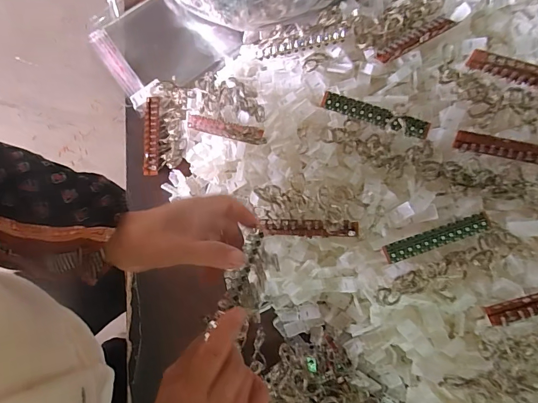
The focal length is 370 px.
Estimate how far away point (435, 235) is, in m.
0.41
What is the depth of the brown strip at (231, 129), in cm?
51.9
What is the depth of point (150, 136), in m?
0.58
